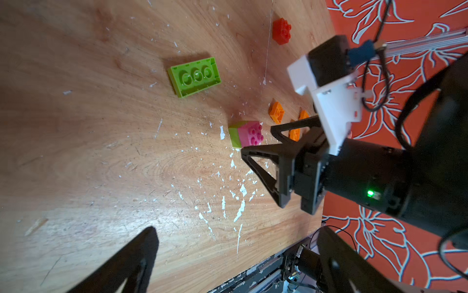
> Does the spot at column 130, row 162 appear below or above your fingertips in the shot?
The spot at column 130, row 162 appears above the fingertips in the shot.
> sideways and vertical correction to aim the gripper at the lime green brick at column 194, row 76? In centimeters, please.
Jog 5.1 cm left and 6.5 cm up.
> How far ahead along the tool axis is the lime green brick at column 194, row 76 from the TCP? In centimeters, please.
About 14.5 cm.
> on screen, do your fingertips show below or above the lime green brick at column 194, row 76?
In the picture, the fingertips are below the lime green brick at column 194, row 76.
